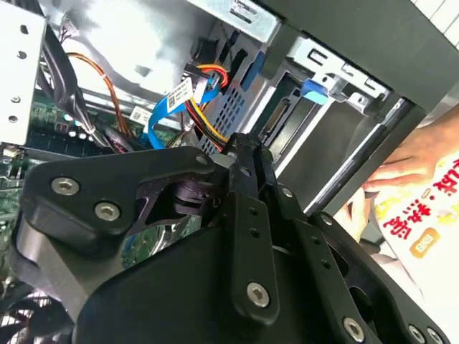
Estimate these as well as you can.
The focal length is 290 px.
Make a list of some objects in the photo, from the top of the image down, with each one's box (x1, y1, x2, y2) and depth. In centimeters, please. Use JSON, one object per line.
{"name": "black cable bundle", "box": [12, 0, 111, 147], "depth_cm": 16.2}
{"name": "green circuit board", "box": [0, 91, 176, 276], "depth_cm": 26.5}
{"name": "black cable bundle", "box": [97, 120, 148, 153], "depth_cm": 24.7}
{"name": "green circuit board", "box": [121, 216, 201, 268], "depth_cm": 37.3}

